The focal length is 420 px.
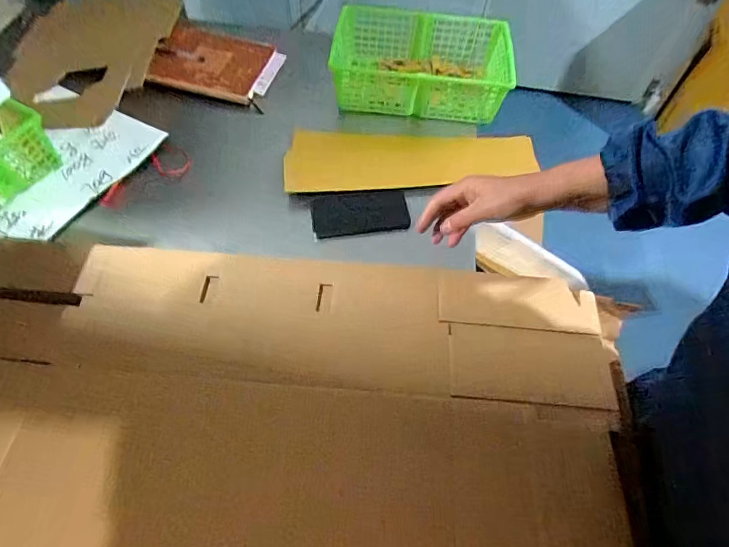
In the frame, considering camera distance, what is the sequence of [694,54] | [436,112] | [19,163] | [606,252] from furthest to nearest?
[694,54]
[606,252]
[436,112]
[19,163]

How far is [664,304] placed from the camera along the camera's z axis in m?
1.212

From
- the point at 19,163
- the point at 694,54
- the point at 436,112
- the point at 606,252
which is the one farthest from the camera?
the point at 694,54

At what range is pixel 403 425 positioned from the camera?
1.542ft

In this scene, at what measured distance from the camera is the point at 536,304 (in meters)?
0.530

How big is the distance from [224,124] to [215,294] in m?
0.423

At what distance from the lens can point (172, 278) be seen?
0.532 m

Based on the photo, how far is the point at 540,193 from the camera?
0.446 meters

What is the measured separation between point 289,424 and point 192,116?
63.7 centimetres

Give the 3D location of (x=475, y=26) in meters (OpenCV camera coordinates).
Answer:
(0.221, -0.491, 0.844)

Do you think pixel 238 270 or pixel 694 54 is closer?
pixel 238 270

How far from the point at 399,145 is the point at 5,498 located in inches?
29.14

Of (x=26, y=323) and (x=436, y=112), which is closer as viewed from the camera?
(x=26, y=323)

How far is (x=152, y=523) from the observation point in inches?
16.85

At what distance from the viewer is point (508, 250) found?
1.216 m

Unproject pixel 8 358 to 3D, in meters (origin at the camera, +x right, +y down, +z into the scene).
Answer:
(-0.401, 0.096, 0.477)

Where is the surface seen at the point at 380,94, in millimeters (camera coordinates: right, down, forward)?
(30, -335, 794)

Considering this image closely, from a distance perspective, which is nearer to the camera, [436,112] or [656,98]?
[436,112]

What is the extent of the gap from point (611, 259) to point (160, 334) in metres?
1.191

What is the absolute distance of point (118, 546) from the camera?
41.6 cm

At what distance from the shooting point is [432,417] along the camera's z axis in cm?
46.9

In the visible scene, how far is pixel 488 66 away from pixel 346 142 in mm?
370

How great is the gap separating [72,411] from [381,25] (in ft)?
2.738
